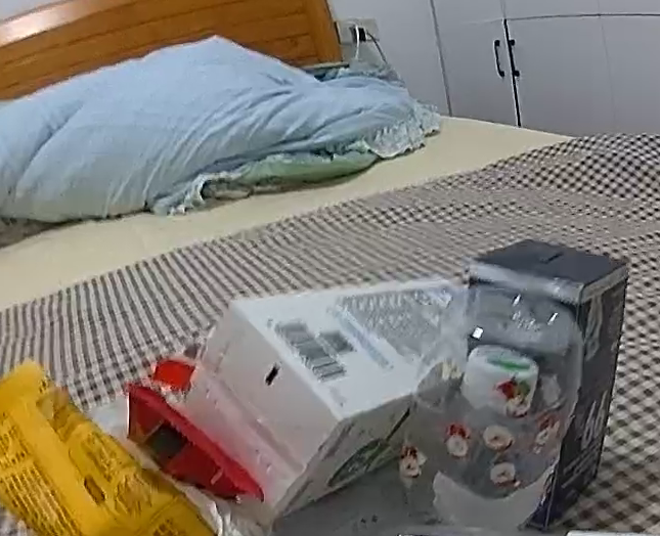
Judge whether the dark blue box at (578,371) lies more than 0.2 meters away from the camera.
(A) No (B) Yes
(B)
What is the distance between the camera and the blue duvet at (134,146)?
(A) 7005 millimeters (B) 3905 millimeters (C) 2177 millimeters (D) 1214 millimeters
(D)
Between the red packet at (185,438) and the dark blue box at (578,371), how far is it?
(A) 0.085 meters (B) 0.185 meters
(B)
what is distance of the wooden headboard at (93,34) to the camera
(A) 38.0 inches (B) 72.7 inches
(B)
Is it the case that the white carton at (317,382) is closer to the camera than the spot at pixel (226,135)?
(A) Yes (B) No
(A)
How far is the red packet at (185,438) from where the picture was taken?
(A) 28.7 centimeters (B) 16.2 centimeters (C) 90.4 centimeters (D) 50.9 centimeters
(A)
